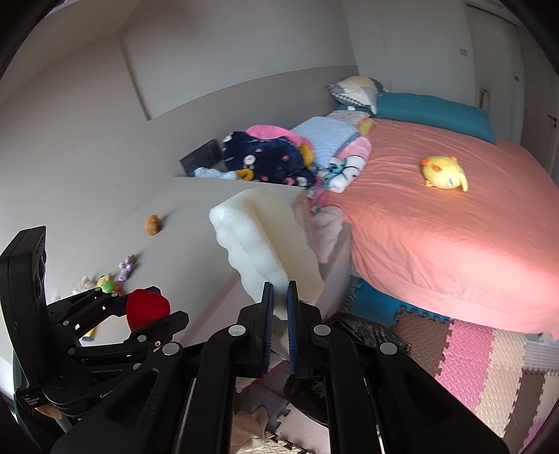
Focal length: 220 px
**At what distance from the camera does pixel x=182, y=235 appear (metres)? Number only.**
0.379

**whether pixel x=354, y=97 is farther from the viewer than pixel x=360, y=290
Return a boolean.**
True

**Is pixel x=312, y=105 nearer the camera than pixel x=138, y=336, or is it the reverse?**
pixel x=138, y=336

